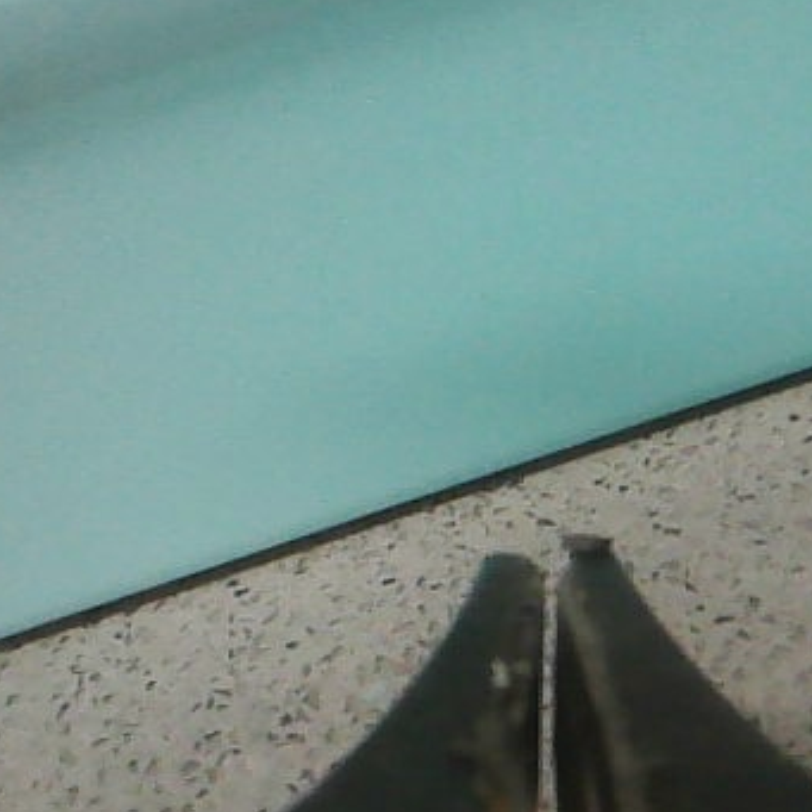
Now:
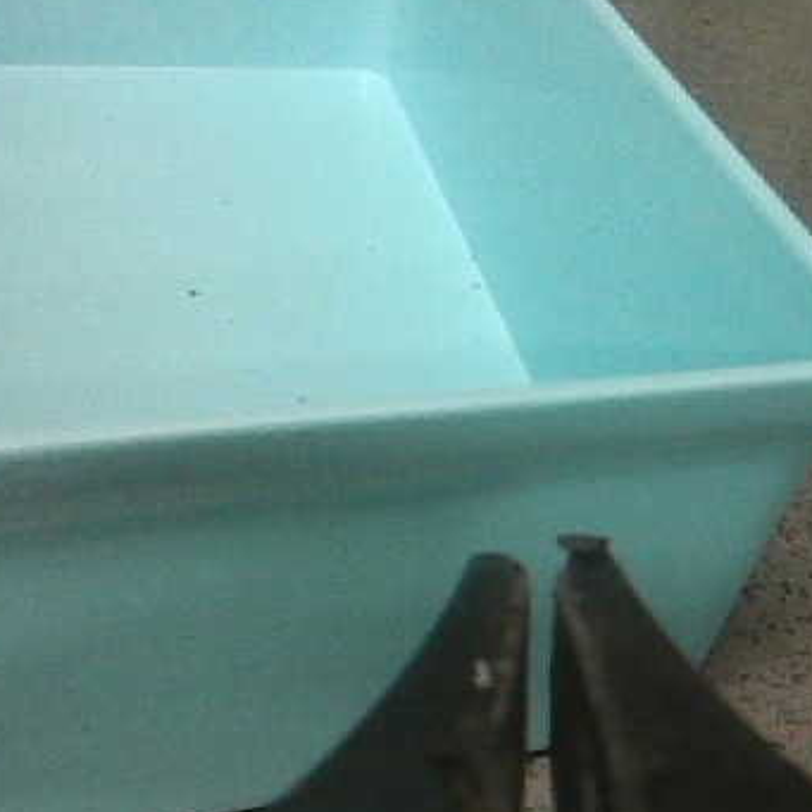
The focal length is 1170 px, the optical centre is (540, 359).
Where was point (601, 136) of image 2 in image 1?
out of view
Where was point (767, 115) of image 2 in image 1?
out of view
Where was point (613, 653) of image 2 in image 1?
on the gripper
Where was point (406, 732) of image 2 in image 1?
on the gripper
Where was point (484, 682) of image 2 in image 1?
on the gripper
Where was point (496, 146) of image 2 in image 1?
out of view
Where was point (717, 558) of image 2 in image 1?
out of view
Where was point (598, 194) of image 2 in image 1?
out of view
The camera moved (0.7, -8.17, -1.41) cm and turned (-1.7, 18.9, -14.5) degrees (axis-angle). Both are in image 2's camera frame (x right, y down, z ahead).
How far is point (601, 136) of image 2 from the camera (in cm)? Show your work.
In image 1: out of view, so can't triangulate
Depth ≈ 27.0 cm
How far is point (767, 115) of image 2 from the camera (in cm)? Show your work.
In image 1: out of view, so can't triangulate
Depth ≈ 48.8 cm
